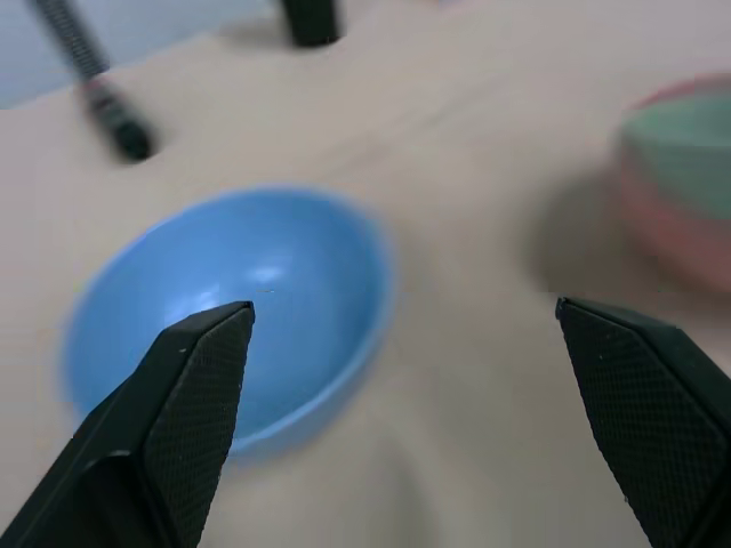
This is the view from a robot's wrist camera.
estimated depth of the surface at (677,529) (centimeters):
6.4
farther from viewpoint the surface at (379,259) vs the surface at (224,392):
surface at (379,259)
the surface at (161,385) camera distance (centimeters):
6.3
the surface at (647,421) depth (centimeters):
7.1
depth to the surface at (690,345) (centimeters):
7.1
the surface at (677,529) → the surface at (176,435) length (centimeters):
7.3
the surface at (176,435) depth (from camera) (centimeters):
6.3
